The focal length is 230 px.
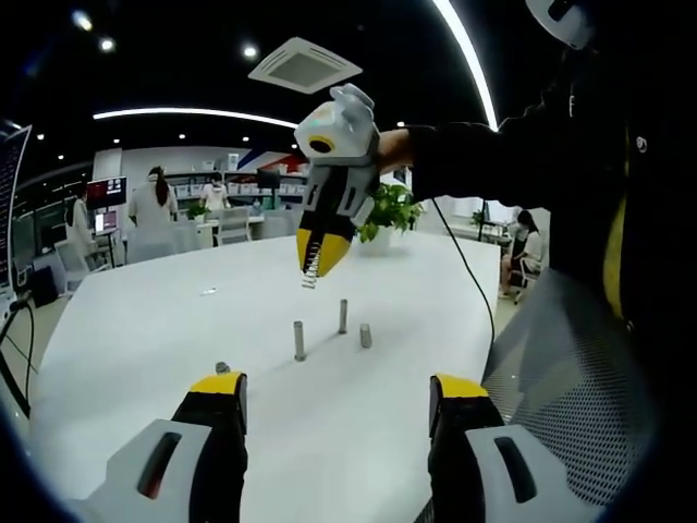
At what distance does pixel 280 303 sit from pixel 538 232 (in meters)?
3.016

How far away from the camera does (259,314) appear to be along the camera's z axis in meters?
0.423

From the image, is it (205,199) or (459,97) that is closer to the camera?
(459,97)

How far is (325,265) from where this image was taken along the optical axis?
24.1cm

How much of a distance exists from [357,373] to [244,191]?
19.585 ft

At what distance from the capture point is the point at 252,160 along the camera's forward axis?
5511 millimetres

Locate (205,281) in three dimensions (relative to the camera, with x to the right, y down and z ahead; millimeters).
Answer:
(-403, 31, 580)

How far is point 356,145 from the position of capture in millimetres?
199

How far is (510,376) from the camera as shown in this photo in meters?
0.217

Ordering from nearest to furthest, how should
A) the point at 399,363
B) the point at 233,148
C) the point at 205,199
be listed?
the point at 399,363 → the point at 205,199 → the point at 233,148

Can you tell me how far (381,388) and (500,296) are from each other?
3146mm

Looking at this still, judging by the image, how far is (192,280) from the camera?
0.581 m

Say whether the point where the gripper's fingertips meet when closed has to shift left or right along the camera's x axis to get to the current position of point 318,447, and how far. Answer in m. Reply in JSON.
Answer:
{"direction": "left", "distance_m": 0.028}

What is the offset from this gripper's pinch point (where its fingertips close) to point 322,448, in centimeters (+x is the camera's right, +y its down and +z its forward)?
(-2.4, 10.7, 5.2)

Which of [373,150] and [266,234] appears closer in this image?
[373,150]

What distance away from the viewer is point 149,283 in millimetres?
523

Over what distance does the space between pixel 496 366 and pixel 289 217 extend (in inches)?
97.43

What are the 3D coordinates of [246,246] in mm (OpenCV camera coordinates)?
(-500, -124, 1100)

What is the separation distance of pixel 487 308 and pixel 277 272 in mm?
595

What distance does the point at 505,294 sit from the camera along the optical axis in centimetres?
259.5

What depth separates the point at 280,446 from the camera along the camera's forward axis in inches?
6.49

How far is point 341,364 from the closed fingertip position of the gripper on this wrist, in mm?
195

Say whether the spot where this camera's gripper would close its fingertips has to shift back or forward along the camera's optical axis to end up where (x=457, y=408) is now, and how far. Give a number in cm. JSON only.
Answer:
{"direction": "back", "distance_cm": 4.6}

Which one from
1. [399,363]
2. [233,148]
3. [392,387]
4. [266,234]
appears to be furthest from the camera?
[233,148]

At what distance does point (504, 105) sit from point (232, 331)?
4.406m

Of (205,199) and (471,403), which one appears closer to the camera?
(471,403)

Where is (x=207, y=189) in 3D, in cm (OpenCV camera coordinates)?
(-269.0, -160.9, 374.2)
